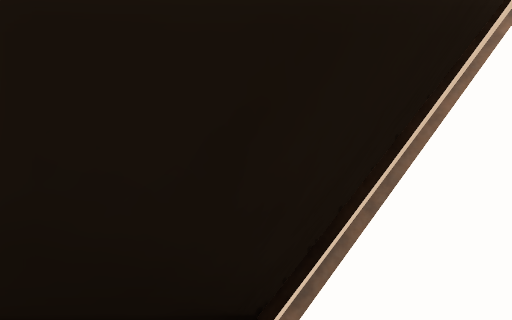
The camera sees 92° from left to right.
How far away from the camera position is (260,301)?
0.855 meters

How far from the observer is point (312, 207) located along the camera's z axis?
54.3 cm

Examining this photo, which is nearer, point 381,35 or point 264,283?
point 381,35

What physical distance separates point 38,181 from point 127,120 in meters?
0.033

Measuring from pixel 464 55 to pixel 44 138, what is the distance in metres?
2.443

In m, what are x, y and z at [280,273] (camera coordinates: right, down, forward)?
(0.082, 0.380, 0.830)

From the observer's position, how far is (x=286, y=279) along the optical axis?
121.8 centimetres

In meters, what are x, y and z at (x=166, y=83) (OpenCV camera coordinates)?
(-0.034, -0.029, 0.095)

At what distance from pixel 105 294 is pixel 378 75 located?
36.4cm

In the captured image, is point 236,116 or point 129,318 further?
point 129,318

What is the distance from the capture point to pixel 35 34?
2.36 inches

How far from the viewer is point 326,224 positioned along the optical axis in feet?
3.802

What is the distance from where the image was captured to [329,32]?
0.546ft

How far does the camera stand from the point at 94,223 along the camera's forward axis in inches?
4.20

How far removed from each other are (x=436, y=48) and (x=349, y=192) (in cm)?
66.0

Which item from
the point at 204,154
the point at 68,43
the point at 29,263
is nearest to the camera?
the point at 68,43

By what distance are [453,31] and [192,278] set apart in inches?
34.02

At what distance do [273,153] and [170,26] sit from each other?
140 millimetres

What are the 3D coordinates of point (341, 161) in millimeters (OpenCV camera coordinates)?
(169, 3, 490)

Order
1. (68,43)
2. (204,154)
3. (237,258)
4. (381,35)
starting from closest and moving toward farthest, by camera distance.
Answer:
(68,43) → (204,154) → (381,35) → (237,258)

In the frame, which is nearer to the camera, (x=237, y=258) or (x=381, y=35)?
(x=381, y=35)

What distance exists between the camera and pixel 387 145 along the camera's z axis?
4.134ft

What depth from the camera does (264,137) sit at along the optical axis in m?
0.181
